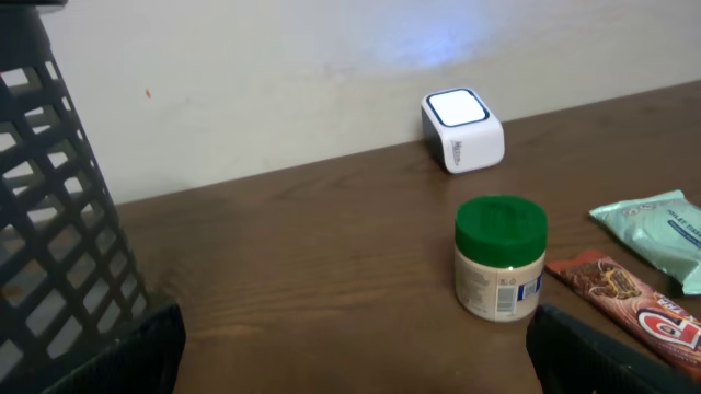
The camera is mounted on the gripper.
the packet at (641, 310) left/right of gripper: Right
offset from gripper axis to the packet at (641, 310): Right: 21 cm, down: 11 cm
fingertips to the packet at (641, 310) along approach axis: 12 cm
